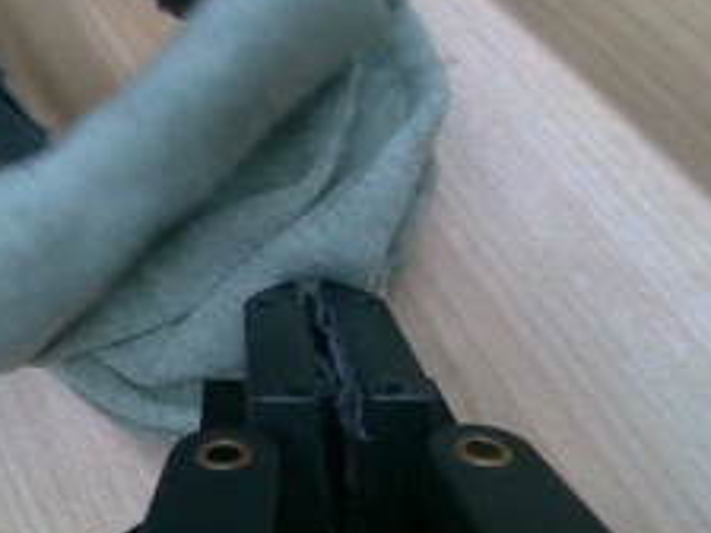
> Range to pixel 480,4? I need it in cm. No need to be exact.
14 centimetres
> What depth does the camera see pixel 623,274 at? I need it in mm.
123 millimetres
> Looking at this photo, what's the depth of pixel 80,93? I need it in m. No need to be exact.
0.14 metres
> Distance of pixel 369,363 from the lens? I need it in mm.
70 millimetres
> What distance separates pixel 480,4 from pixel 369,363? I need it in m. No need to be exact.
0.10 metres
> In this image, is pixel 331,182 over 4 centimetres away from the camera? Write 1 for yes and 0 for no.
1
